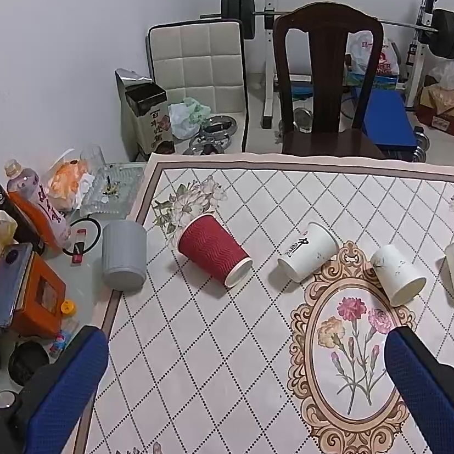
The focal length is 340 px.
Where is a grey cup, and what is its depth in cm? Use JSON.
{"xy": [124, 256], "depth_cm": 54.4}
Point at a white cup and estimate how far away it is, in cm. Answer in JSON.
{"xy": [306, 252], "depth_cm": 54.5}
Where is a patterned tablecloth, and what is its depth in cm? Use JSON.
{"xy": [231, 385], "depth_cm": 47.5}
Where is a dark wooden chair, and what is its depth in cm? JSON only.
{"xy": [327, 77], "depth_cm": 118.8}
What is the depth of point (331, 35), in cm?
107.5
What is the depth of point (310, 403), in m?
0.448
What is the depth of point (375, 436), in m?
0.405
